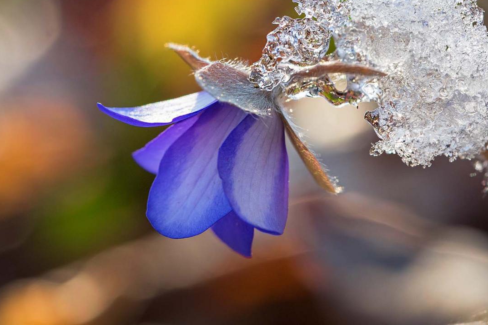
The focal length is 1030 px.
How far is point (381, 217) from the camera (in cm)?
13.0
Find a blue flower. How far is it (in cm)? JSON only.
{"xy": [218, 157], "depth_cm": 8.3}
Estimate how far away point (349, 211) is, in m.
0.133
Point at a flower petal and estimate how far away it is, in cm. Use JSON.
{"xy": [193, 176], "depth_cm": 8.7}
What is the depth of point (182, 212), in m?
0.086
